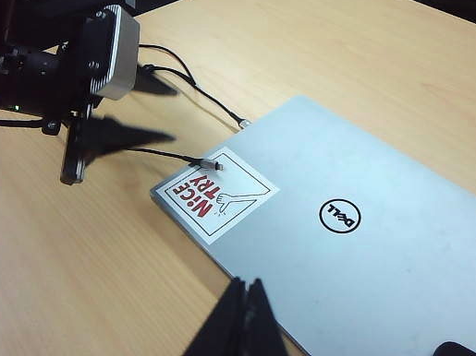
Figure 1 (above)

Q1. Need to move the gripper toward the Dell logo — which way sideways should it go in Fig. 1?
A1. Right

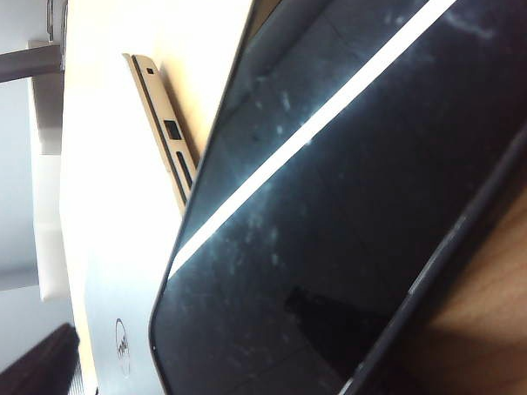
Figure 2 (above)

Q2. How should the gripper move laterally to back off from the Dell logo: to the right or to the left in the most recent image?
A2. Right

